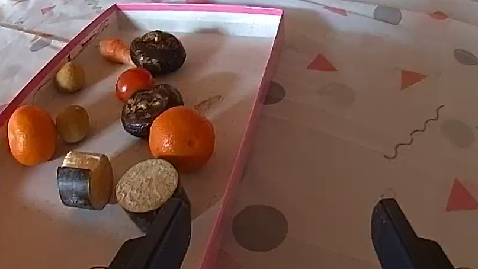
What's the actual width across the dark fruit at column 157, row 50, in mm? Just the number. 44
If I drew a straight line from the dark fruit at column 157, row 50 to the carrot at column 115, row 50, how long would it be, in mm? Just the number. 54
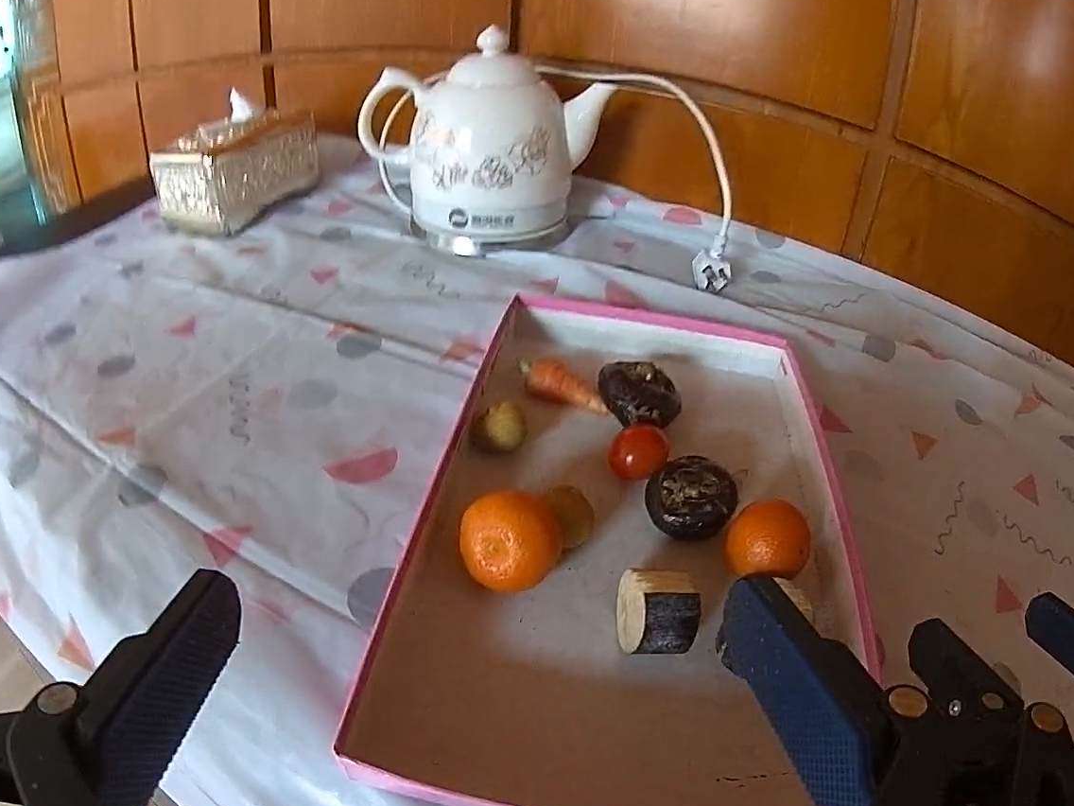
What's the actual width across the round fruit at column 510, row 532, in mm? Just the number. 40
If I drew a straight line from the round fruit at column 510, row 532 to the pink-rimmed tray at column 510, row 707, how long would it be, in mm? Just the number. 66
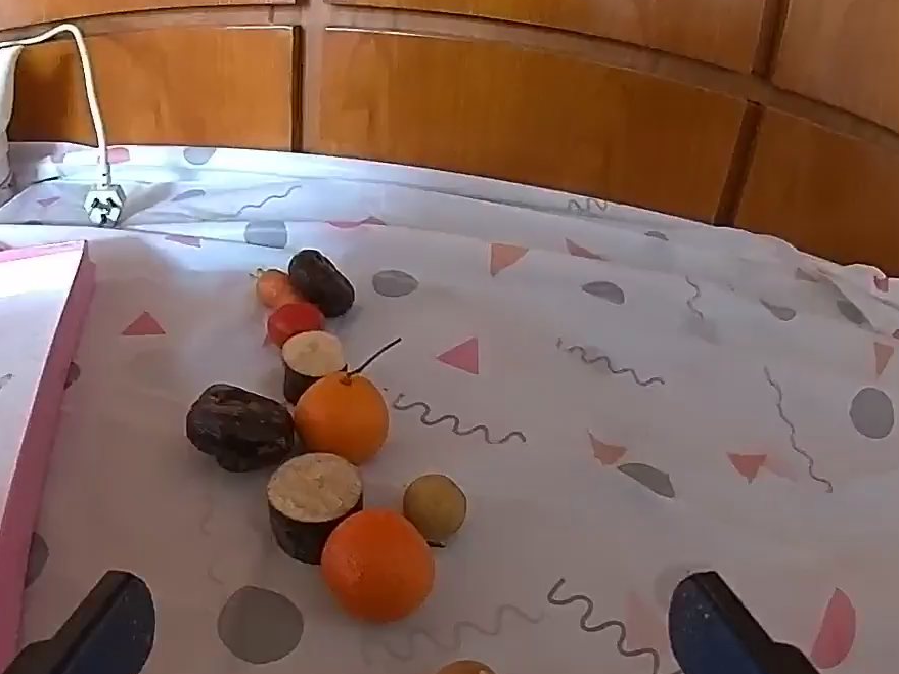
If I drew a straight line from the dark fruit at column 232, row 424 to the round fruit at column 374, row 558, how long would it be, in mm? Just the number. 87
